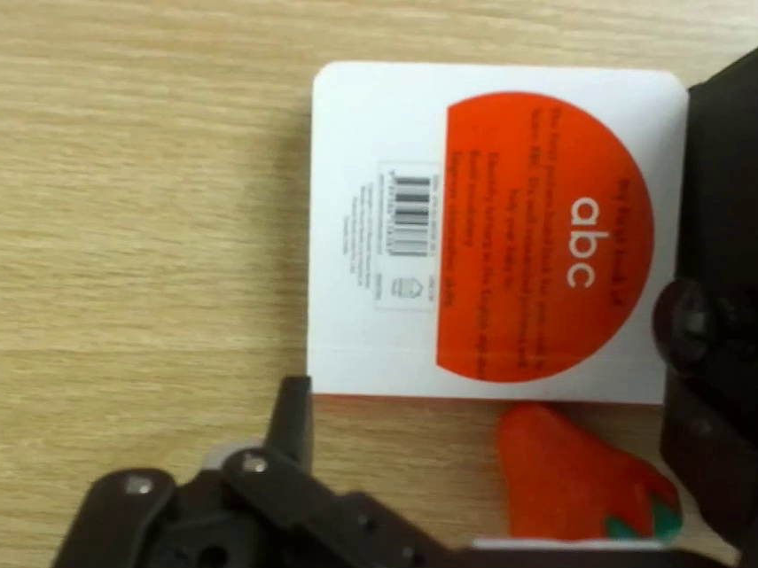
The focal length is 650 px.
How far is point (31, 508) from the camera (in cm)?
19.4
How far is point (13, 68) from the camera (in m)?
0.191
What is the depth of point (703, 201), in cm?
16.8
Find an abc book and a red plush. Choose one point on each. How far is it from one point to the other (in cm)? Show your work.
Abc book: at (502, 229), depth ≈ 17.6 cm
Red plush: at (567, 483), depth ≈ 16.1 cm
Gap in the image plane ≈ 6.6 cm
Depth gap = 17.6 - 16.1 = 1.5 cm
Distance = sqrt(gap in the image plane^2 + depth gap^2) = sqrt(6.6^2 + 1.5^2) = 6.8 cm
